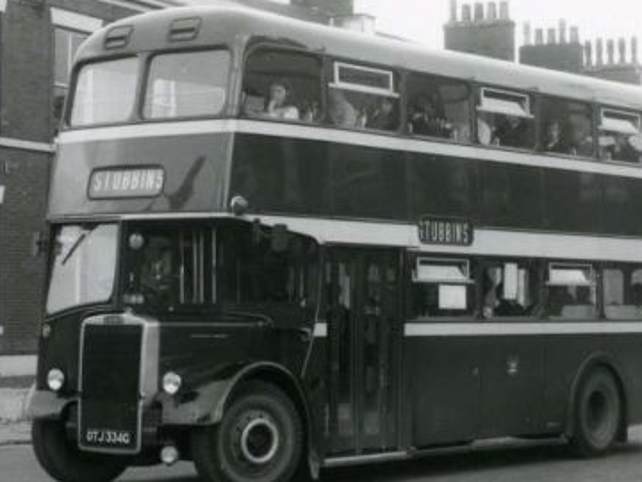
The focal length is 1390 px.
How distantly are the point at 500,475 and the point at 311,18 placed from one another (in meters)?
20.9

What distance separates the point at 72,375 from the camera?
39.9 ft

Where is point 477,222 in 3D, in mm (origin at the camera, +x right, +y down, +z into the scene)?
(1621, -195, 14428)

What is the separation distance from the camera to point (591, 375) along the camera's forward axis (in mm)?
16196

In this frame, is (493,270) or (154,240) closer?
(154,240)

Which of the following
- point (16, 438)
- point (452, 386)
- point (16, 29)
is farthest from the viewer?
point (16, 29)

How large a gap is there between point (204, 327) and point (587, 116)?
6.17m

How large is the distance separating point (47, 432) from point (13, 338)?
12047mm

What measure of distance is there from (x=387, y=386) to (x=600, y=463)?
11.3 feet

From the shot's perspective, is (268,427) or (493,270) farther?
(493,270)

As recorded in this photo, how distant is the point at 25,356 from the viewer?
24419 mm

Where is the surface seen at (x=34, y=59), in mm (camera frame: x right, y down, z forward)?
(-5082, -3214, 24669)

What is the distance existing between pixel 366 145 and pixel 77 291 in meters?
3.03

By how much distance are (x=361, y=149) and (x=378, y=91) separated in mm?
666

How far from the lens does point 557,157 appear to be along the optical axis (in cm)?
1538

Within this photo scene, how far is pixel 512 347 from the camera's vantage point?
15055 millimetres

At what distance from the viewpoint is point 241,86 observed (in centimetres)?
1195

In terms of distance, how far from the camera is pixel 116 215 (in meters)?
12.0

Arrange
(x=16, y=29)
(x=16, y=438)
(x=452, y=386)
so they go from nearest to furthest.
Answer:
(x=452, y=386), (x=16, y=438), (x=16, y=29)

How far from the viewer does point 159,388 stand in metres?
11.6

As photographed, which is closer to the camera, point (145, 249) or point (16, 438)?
point (145, 249)

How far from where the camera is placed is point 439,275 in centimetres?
1409

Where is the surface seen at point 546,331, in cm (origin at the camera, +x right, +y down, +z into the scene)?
(252, 101, 1554)
